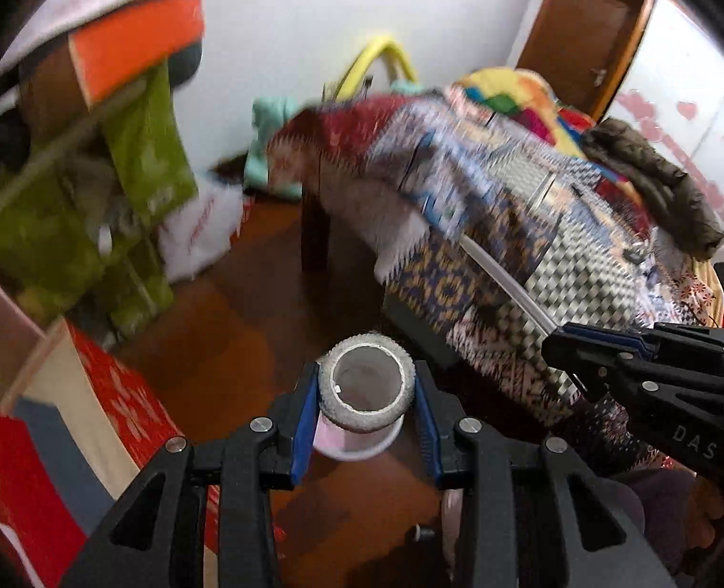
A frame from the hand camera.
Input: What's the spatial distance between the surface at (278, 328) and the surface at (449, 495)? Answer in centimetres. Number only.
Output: 58.5
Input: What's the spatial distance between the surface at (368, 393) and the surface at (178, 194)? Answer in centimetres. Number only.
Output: 51.9
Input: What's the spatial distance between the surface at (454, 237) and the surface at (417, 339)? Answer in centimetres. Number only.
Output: 40.5
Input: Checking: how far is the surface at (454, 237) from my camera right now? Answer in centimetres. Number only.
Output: 38.9
